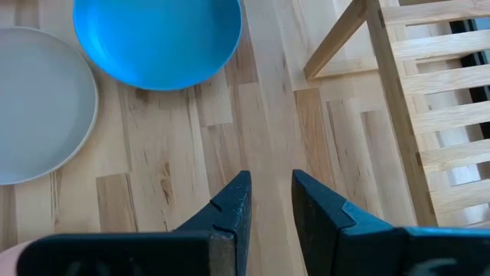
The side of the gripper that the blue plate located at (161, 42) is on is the left.
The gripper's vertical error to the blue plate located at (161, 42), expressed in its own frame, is 0.06 m up.
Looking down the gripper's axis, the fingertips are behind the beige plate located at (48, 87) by 0.21 m.
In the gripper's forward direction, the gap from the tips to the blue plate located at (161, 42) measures 0.25 m.
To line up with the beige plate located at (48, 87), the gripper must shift left.
